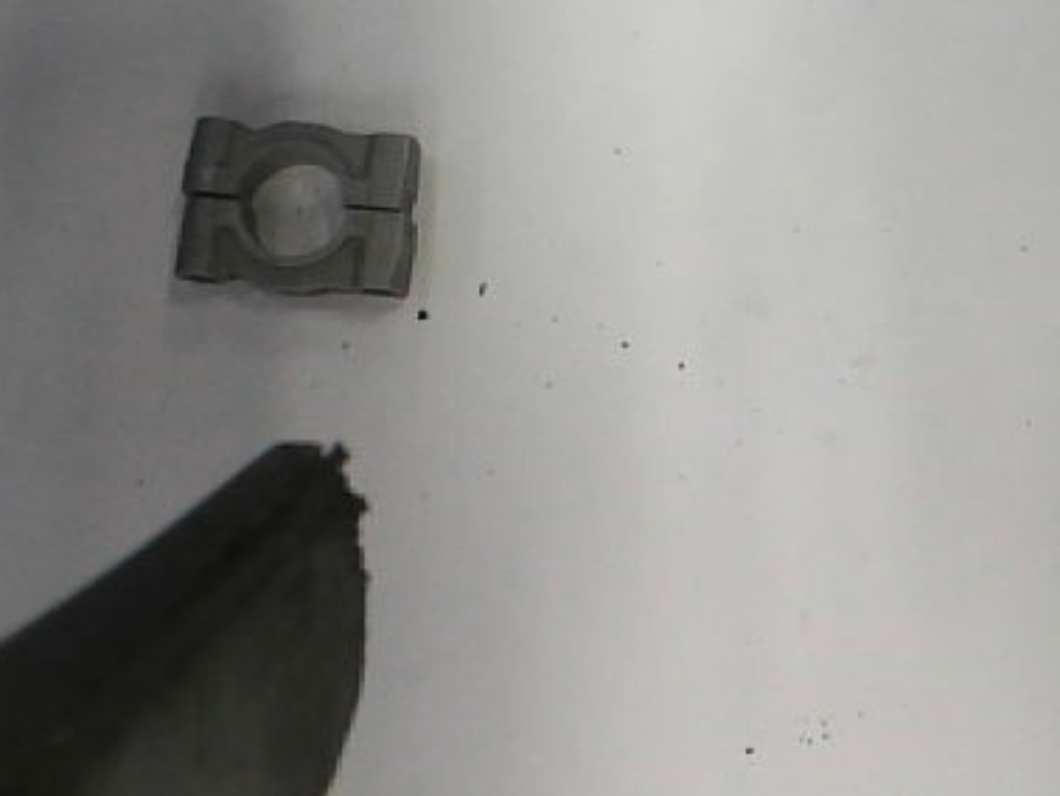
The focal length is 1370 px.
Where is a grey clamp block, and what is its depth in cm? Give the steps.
Position in the image: (298, 208)
Edge pixels: (190, 200), (411, 217)
Apparent size = sqrt((411 - 190)^2 + (217 - 200)^2) = 222 px
Physical size: about 5.1 cm
Depth = focal length * physical size / apparent size = 1370 * 5.1 / 222 = 31.5 cm
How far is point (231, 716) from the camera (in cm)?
9.1
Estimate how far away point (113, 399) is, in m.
0.318
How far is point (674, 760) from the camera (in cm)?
29.8
